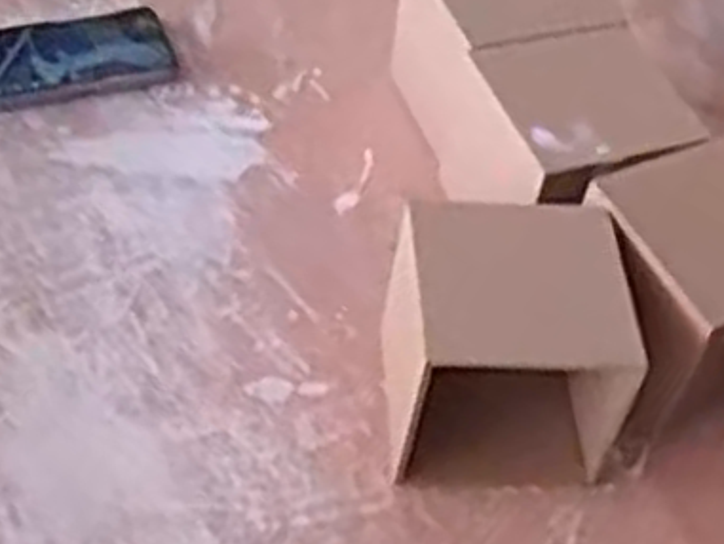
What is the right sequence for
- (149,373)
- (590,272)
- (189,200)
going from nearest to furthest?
1. (590,272)
2. (149,373)
3. (189,200)

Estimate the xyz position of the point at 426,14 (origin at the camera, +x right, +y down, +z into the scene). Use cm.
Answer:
(4.3, -17.0, 85.6)

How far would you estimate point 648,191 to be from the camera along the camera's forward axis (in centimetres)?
72.9

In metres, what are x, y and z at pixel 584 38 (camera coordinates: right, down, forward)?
(0.134, -0.141, 0.786)

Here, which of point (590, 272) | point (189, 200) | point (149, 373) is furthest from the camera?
point (189, 200)

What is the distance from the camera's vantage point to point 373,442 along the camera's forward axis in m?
0.73

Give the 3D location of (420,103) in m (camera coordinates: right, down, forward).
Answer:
(0.040, -0.115, 0.887)

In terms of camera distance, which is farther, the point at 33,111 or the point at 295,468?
the point at 33,111

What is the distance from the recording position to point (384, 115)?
904 millimetres

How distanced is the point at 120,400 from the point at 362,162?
242 millimetres

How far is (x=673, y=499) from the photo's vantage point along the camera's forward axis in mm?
727

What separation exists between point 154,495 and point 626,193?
304 millimetres

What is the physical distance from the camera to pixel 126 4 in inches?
37.64

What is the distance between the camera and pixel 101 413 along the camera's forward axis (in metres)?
0.73

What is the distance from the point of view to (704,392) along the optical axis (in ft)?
2.38

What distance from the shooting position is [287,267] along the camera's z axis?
0.80 meters

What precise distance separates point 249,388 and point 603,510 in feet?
0.68

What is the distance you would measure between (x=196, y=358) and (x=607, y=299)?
0.24 metres

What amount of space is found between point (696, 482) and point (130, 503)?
1.015 feet

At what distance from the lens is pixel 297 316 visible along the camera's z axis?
0.78m

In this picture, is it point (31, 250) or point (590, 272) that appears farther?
point (31, 250)

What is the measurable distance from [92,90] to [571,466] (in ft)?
1.36

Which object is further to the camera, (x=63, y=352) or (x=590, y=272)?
(x=63, y=352)
